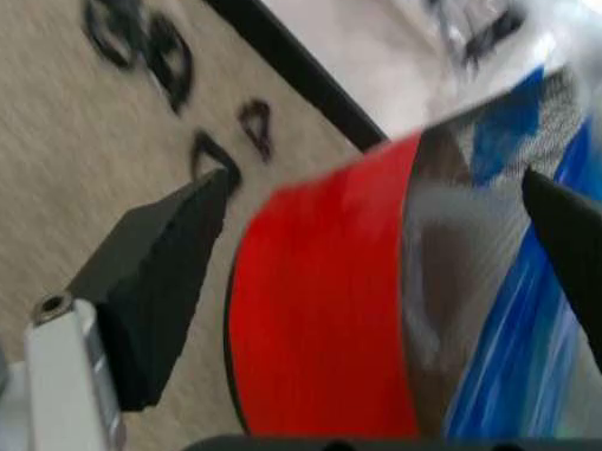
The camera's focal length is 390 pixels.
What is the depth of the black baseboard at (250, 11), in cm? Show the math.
Physical size ≈ 4.5 cm
Edges: (234, 28), (261, 1)
Size in pixels = √((261 - 234)² + (28 - 1)²) = 38 px
Distance from the camera = focal length · physical size / size in pixels = 390 · 4.5 / 38 = 46.2 cm
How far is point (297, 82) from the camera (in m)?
0.54
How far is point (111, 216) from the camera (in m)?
0.33
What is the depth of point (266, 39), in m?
0.49
